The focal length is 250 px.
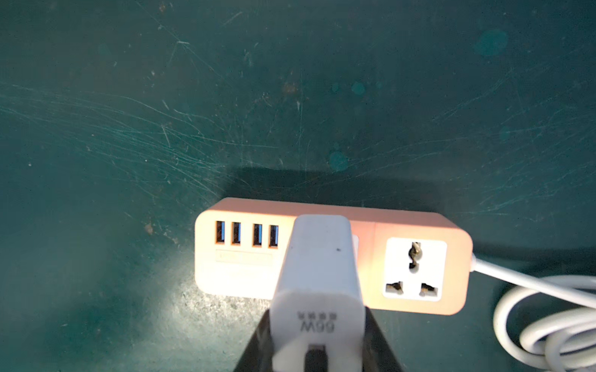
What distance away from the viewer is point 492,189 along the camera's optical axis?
0.532 ft

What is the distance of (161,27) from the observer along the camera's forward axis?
170 mm

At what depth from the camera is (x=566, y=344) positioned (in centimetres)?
15.5

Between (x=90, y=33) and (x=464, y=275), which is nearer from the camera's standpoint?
(x=464, y=275)

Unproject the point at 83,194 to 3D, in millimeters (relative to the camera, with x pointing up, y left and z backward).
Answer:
(-5, 151, -189)

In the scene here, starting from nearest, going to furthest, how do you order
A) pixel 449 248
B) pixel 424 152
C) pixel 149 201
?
pixel 449 248
pixel 424 152
pixel 149 201

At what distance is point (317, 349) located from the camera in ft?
0.242

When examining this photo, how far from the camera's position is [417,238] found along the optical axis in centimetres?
14.2

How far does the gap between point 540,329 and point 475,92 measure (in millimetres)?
144

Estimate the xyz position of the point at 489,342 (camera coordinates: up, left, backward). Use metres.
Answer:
(-0.104, -0.136, -0.174)

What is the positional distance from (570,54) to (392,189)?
0.442 ft

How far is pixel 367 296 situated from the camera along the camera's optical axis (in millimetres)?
149

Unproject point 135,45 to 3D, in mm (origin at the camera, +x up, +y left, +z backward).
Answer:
(87, 107, -173)

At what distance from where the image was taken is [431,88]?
0.159 m

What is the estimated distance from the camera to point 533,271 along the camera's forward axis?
0.165 m

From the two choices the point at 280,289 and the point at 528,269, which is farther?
the point at 528,269

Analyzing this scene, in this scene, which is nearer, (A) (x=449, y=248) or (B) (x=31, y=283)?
(A) (x=449, y=248)

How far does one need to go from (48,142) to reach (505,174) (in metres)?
0.311

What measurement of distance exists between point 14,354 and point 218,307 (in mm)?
163

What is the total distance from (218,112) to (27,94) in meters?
0.132

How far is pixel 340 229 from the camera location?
0.114m

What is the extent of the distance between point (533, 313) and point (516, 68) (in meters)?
0.154

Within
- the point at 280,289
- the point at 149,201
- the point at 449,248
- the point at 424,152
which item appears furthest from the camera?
the point at 149,201
